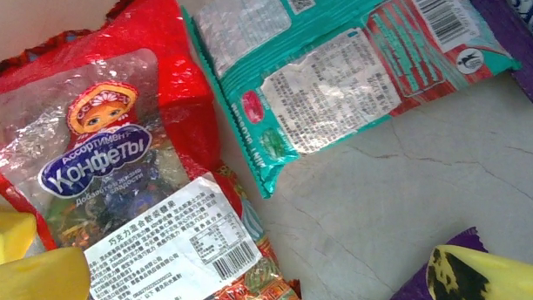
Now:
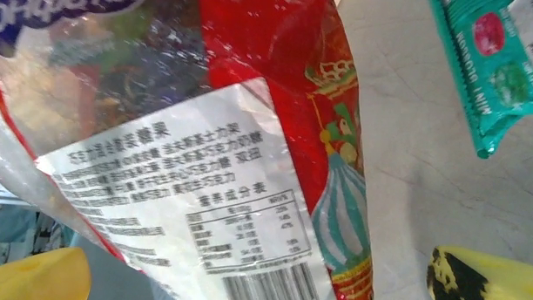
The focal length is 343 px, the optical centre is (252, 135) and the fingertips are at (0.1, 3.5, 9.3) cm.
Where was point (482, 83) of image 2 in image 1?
[255, 144]
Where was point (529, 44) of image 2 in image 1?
[278, 116]
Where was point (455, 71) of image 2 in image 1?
[236, 135]
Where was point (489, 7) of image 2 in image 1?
[248, 86]
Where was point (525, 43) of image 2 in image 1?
[276, 114]
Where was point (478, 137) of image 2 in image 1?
[261, 184]
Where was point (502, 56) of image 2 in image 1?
[264, 123]
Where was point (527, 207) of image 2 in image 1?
[300, 221]
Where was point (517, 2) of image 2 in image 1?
[265, 84]
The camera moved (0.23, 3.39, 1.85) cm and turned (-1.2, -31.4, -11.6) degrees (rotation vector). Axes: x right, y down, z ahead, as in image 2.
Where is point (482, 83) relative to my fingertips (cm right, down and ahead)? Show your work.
Same point in image 1: (255, 144)
Lens distortion: small
With the camera's turn undone = (255, 144) rotated by (1.2, 31.4, 11.6) degrees = (462, 160)
Shift in y = 160 - 83 = 77 px
Pixels from centre = 160 - 135 = 25 px
Depth = (focal length × move down - pixels from centre × move ahead) / shift = (343 × 3.39 - 25 × 1.85) / 77 = (1162.77 - 46.25) / 77 = 1116.52 / 77 = 14.5 cm
Right of the camera = (x - centre x) × depth / focal length = (482 - 252) × 14.5 / 343 = 9.7 cm
Down from the camera = (y - centre y) × depth / focal length = (83 - 135) × 14.5 / 343 = -2.2 cm
Offset = (right, down, depth) - fingertips = (9.7, -2.2, 14.5) - (0.1, 3.5, 9.3) = (9.6, -5.7, 5.2) cm
Is that point where the fingertips would close? no
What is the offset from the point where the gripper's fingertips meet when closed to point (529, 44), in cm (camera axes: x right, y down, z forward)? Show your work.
Same point in image 1: (278, 116)
Lens distortion: small
With the camera's turn undone = (278, 116) rotated by (1.2, 31.4, 11.6) degrees = (503, 133)
Shift in y = 133 - 44 = 89 px
Pixels from centre = 133 - 135 = -2 px
Depth = (focal length × move down - pixels from centre × move ahead) / shift = (343 × 3.39 - (-2) × 1.85) / 89 = (1162.77 - (-3.7)) / 89 = 1166.47 / 89 = 13.1 cm
Right of the camera ≈ 10.8 cm
Down from the camera ≈ -3.5 cm
Offset = (right, down, depth) - fingertips = (10.8, -3.5, 13.1) - (0.1, 3.5, 9.3) = (10.7, -7.0, 3.8) cm
Is that point where the fingertips would close? no
